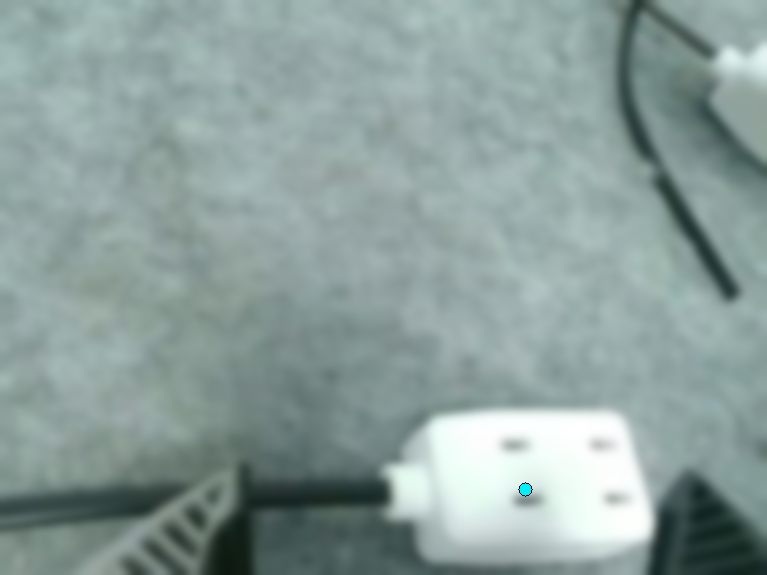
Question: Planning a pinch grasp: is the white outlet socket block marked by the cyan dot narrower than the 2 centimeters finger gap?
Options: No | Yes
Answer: No

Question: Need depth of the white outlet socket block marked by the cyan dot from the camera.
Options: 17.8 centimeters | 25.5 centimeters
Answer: 17.8 centimeters

